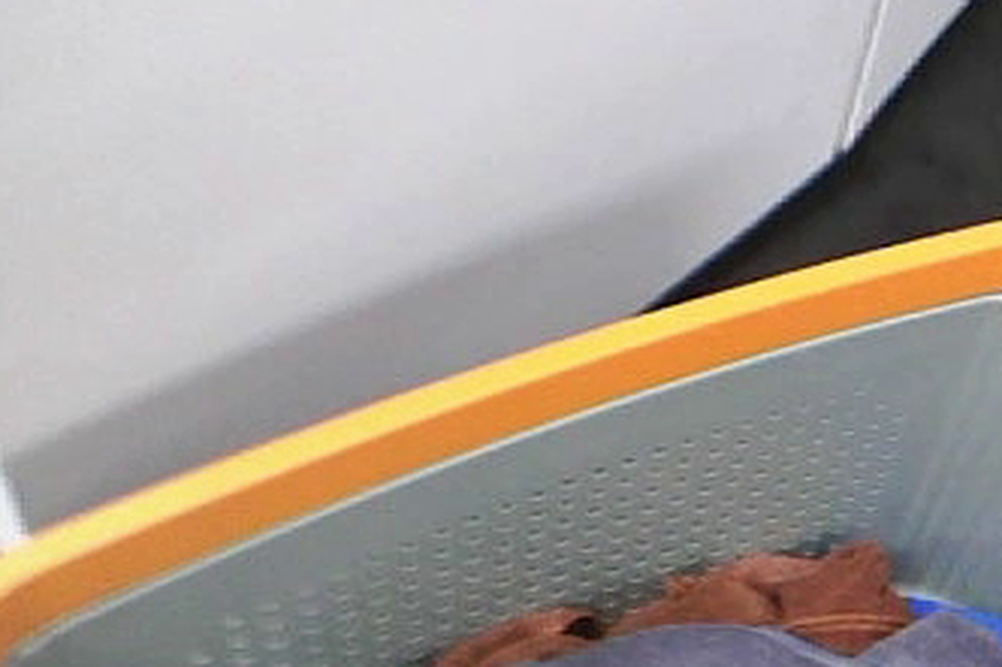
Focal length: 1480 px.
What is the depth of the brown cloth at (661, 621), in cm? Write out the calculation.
Actual size ≈ 15.6 cm
Opposite edges: (454, 646), (895, 593)
Size in pixels = √((895 - 454)² + (646 - 593)²) = 444 px
Depth = focal length · actual size / size in pixels = 1480 · 15.6 / 444 = 52.0 cm
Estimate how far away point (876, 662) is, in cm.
49.8
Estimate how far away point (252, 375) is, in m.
0.462
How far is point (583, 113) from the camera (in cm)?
51.0
